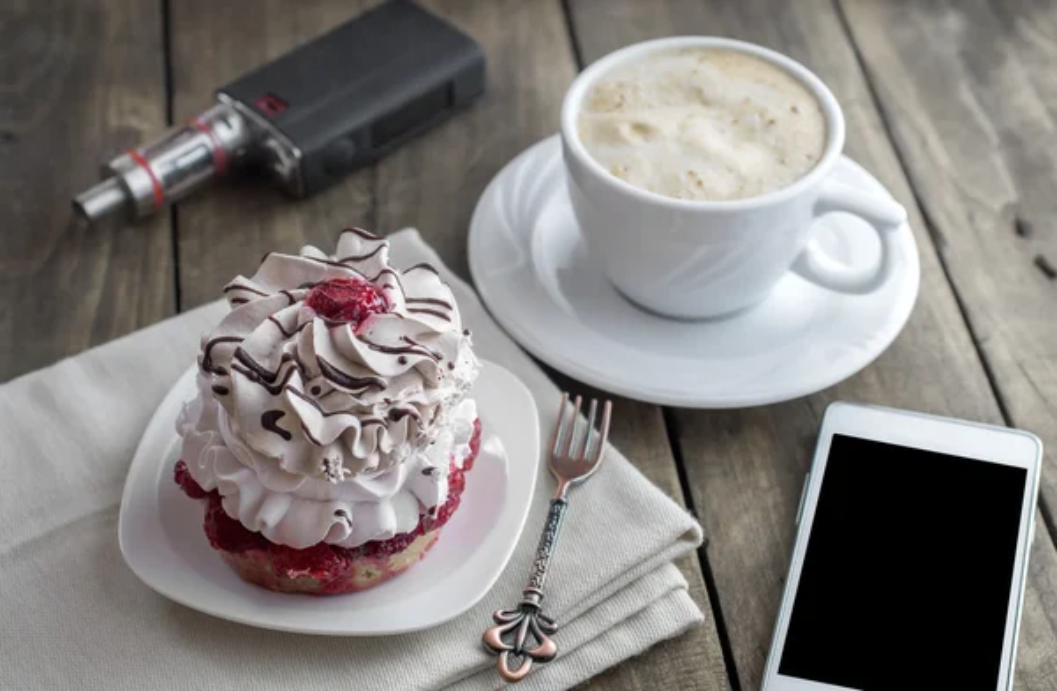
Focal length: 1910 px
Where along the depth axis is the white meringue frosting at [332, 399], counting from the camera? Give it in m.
I'd say 0.56 metres.

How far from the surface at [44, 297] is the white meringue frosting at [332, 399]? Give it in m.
~0.20 metres

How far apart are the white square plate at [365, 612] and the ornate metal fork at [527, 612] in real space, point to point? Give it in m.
They're about 0.05 metres apart.

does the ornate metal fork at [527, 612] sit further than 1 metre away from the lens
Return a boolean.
False

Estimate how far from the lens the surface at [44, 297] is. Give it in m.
I'd say 0.71 metres.

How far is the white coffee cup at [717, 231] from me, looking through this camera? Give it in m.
0.64 metres.

